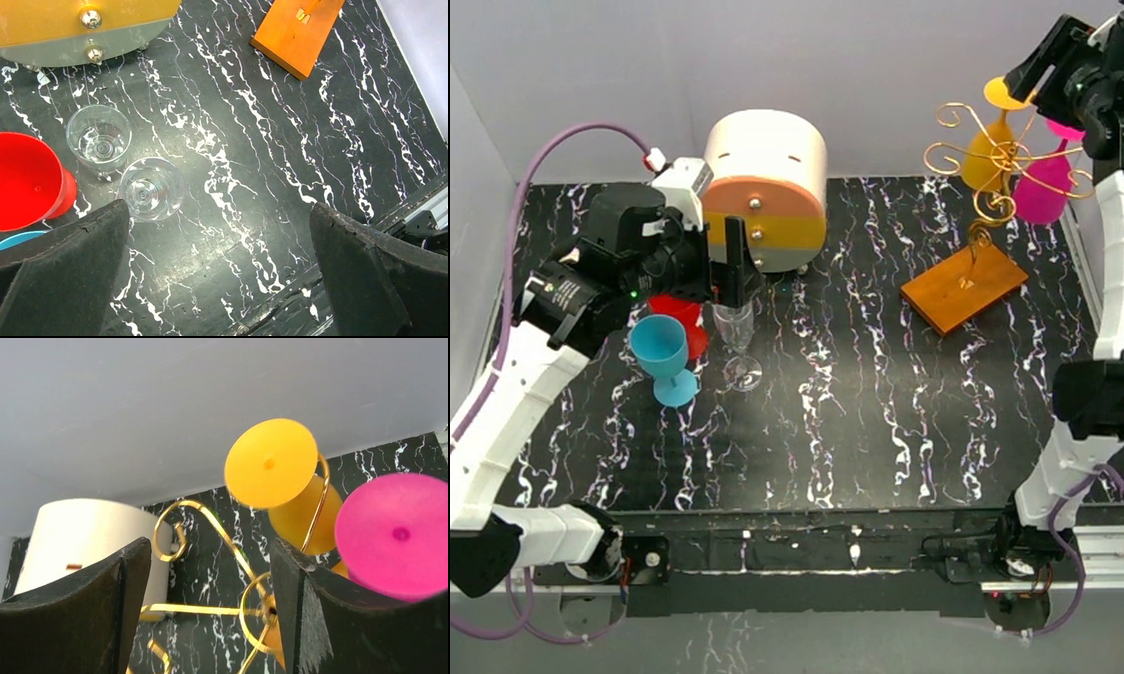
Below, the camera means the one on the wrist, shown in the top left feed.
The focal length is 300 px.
Quick one: is the red cup near <1, 181> leftward of the tool tip?
[a] Yes
[b] No

a

What advance is still needed to bring the fingertips level with the red cup near <1, 181>?
[a] 174 mm
[b] 101 mm

b

